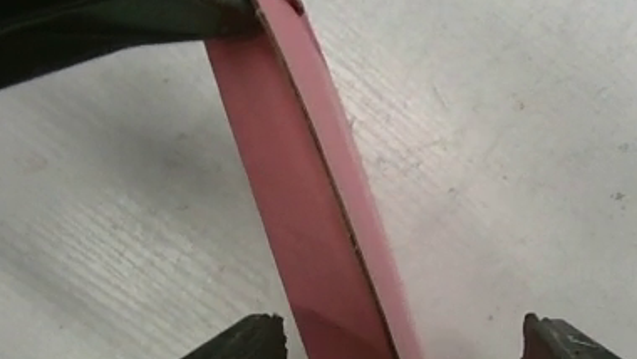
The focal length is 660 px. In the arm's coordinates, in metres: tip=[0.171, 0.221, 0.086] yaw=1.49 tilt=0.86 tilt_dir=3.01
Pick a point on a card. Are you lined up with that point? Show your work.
Card: pixel (334, 272)
Going straight down, the gripper lands at: (392, 301)
Gap right in the image ≈ -0.014 m
Gap up in the image ≈ 0.006 m
Image right, in the arm's axes = (cos(yaw), sin(yaw)) = (cos(1.49), sin(1.49)) = (0.081, 0.997)
Image up, in the arm's axes = (-sin(yaw), cos(yaw)) = (-0.997, 0.081)
Move = gap right × image right + gap up × image up = -0.014 × (0.081, 0.997) + 0.006 × (-0.997, 0.081) = (-0.007, -0.013) m
New position = tip + move = (0.171, 0.221) + (-0.007, -0.013) = (0.164, 0.208) m
Distance to move = √((-0.007)² + (-0.013)²) = 0.015 m
Lined up (within 0.02 m)? 0.015 < 0.02, so yes
